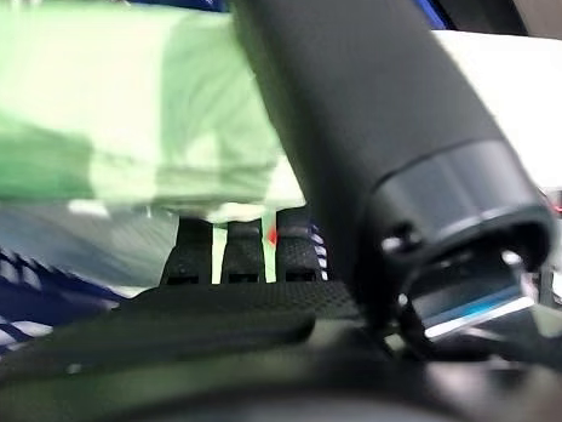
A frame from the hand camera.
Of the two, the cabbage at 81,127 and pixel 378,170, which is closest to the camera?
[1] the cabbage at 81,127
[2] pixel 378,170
[2]
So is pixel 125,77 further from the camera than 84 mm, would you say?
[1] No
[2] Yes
[2]
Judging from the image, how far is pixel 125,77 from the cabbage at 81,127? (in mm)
22 mm.
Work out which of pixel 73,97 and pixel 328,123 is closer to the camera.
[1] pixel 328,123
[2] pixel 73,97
[1]
